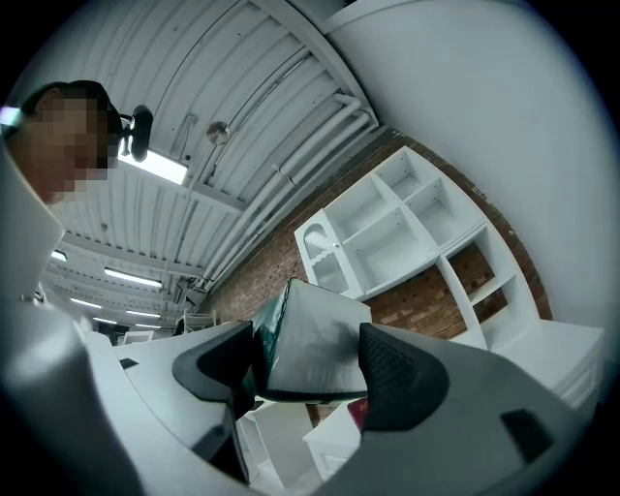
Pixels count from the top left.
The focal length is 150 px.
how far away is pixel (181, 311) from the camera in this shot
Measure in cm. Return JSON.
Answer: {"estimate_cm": 311}
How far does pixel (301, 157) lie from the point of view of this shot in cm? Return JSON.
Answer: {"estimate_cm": 129}
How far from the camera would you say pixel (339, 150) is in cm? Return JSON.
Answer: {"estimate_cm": 138}
